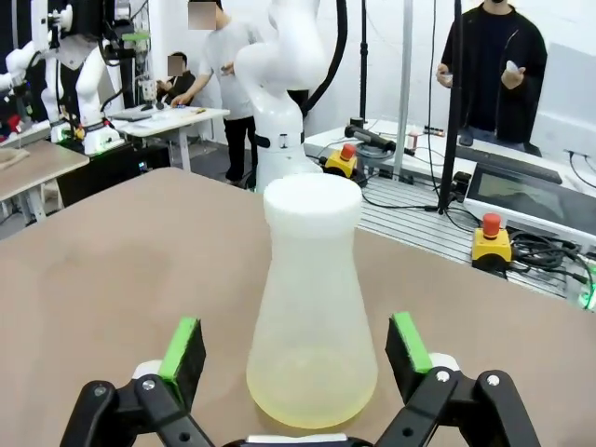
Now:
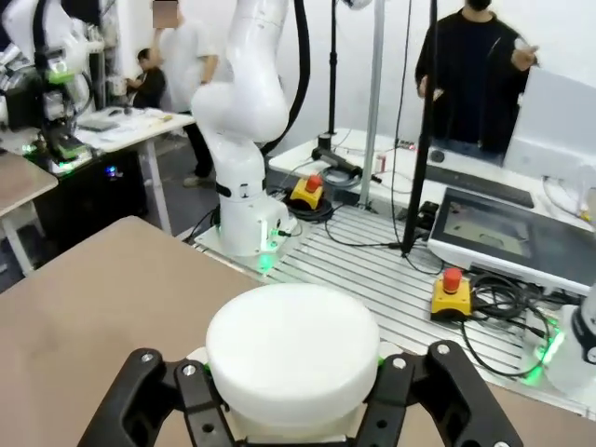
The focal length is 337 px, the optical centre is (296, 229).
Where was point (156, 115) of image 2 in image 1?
[189, 109]
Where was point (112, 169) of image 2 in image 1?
[141, 164]
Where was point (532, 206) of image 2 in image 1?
[560, 182]
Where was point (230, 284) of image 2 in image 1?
hidden
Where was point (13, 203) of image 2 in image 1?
[44, 177]
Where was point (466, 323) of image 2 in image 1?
[507, 274]
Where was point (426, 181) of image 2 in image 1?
[456, 157]
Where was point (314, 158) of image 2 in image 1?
[347, 136]
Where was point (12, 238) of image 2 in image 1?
[39, 213]
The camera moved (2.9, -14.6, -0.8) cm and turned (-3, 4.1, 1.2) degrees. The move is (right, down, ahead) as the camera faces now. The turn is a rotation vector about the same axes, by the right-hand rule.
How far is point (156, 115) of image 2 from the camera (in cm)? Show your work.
Same point in image 1: (189, 109)
Lens distortion: too large to triangulate
Depth by eye: about 200.0 cm
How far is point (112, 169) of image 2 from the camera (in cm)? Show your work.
Same point in image 1: (141, 164)
Lens distortion: too large to triangulate
Depth by eye: about 228.5 cm
